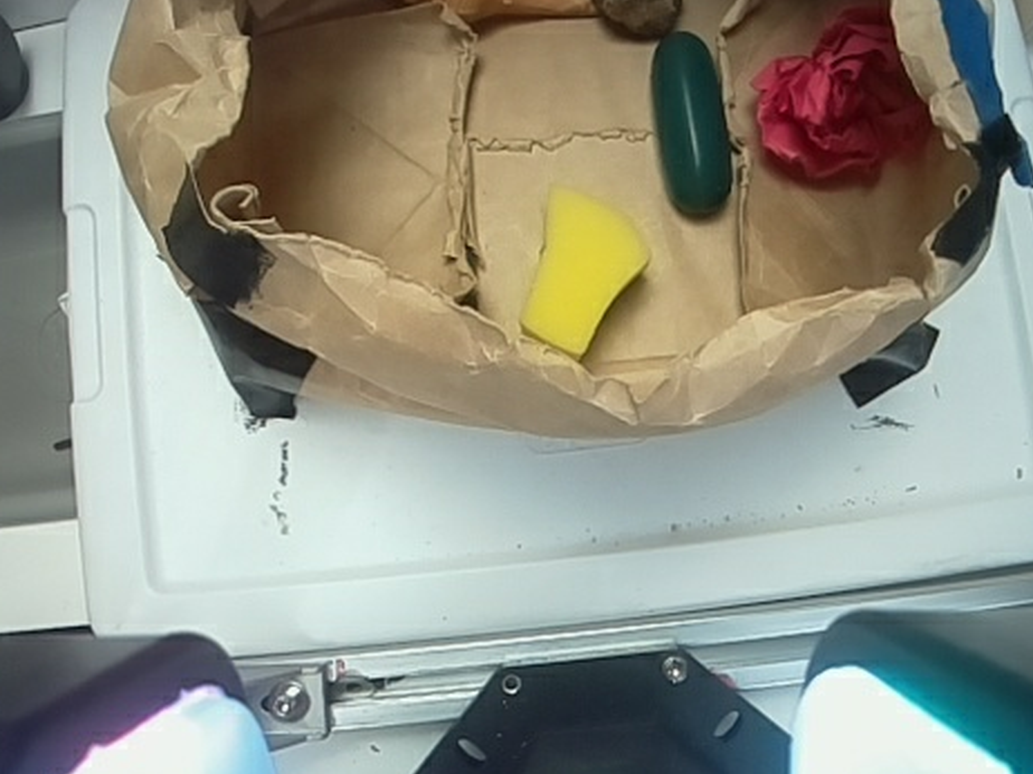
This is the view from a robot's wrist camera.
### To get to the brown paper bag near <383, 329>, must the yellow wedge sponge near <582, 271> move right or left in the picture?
Left

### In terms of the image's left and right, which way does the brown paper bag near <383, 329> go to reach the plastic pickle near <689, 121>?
Right

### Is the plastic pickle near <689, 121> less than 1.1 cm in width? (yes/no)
No

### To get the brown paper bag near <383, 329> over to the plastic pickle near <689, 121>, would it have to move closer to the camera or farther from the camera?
Farther

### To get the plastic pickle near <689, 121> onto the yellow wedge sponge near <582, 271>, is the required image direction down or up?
Down

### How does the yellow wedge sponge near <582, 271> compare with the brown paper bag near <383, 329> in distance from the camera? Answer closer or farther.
Farther

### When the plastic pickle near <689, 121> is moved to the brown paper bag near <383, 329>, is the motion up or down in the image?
Down

